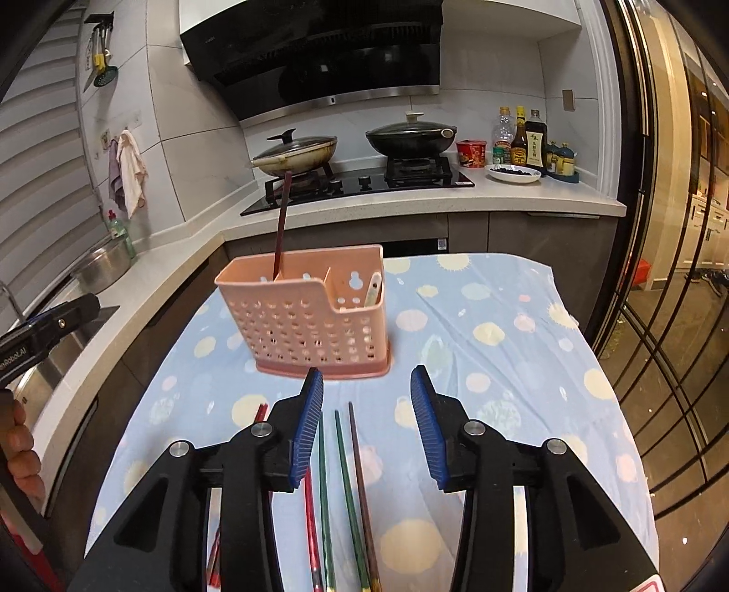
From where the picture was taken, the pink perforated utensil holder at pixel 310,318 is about 0.29 meters away.
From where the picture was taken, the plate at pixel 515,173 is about 0.78 meters away.
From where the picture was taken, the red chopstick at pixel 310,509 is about 0.21 meters away.
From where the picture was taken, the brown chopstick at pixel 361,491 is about 0.22 meters away.
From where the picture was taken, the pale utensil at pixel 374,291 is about 0.31 meters away.
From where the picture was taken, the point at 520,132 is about 0.84 meters away.
